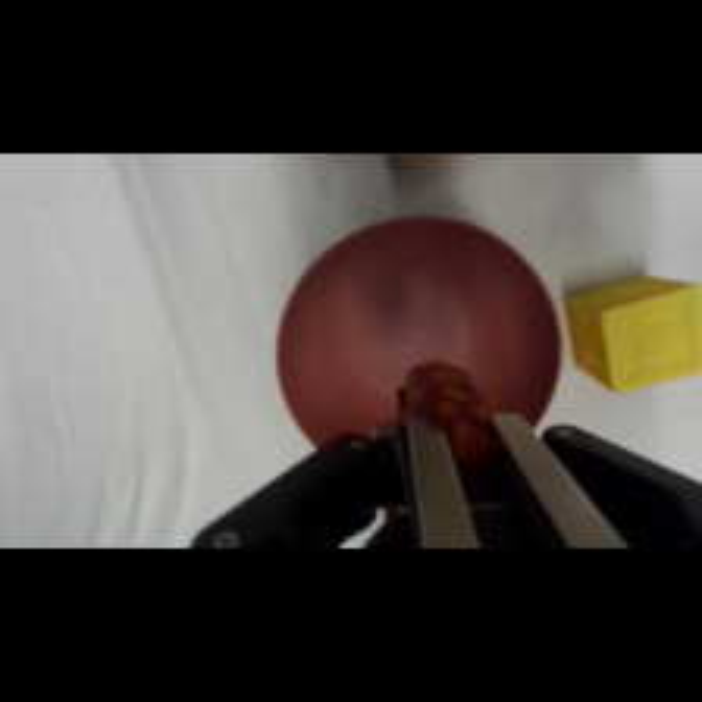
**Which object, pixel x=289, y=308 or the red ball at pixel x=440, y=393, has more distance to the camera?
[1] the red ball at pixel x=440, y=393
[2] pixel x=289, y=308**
[2] pixel x=289, y=308

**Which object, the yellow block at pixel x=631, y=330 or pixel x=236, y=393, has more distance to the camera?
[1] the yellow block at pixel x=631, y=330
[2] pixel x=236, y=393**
[2] pixel x=236, y=393

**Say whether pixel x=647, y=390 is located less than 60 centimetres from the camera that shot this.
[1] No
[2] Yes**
[2] Yes

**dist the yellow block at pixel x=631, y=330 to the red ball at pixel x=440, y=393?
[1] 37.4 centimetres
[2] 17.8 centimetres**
[2] 17.8 centimetres

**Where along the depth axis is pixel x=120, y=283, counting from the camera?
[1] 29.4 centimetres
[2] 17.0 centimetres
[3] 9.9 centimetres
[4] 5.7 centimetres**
[1] 29.4 centimetres

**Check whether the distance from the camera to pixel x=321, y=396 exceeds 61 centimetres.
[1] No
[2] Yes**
[1] No

